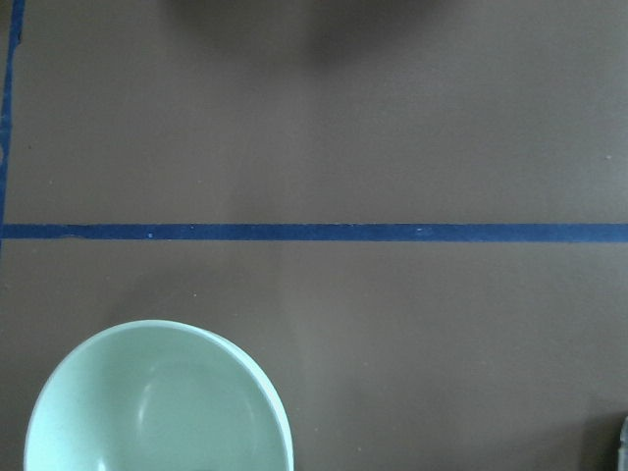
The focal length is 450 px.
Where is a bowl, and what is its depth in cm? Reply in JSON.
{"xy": [153, 394], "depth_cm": 26.8}
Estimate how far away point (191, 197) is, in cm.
28.3
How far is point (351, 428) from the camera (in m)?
0.25
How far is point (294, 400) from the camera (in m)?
0.26
